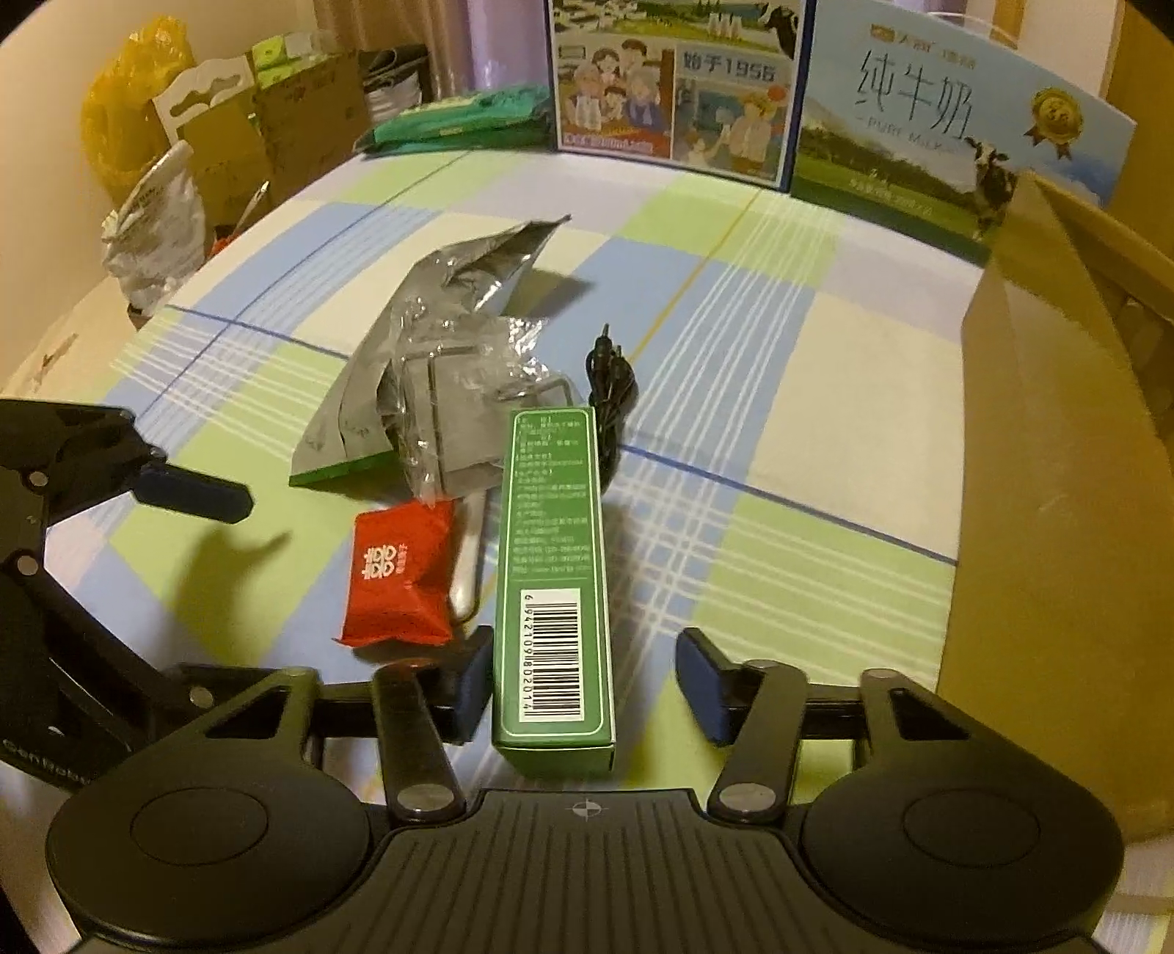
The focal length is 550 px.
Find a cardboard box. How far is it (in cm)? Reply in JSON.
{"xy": [552, 650], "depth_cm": 13.8}
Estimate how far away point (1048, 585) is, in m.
0.117
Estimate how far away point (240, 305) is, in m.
0.338
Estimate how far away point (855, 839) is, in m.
0.045
